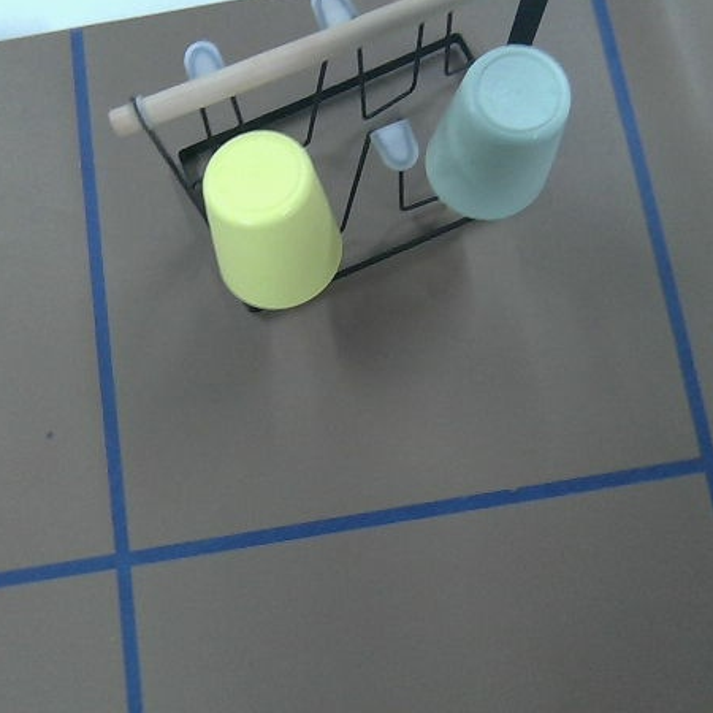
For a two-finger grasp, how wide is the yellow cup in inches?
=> It's about 2.6 inches across.
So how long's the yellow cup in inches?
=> 4.1 inches end to end.
